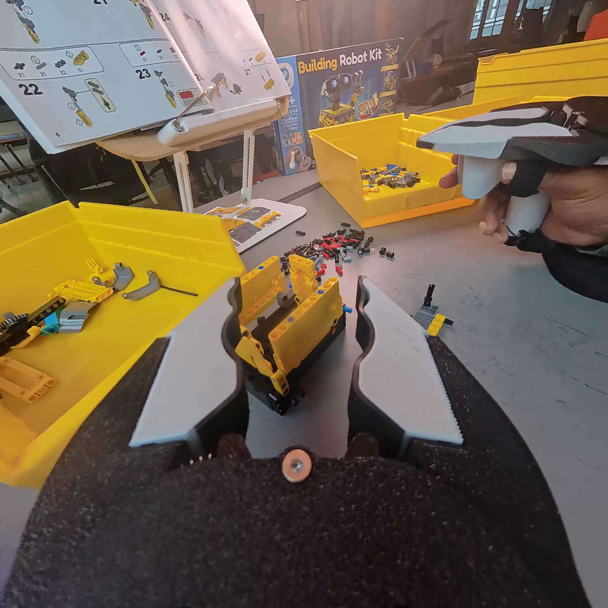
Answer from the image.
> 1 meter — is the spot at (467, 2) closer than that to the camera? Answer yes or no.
No.
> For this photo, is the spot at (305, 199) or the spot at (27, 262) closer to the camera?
Looks like the spot at (27, 262).
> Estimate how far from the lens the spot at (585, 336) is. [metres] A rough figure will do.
Somewhere near 0.21 meters.
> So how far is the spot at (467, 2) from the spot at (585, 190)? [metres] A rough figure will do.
They're about 3.31 meters apart.
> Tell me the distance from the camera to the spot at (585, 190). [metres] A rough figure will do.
Estimated at 0.20 meters.
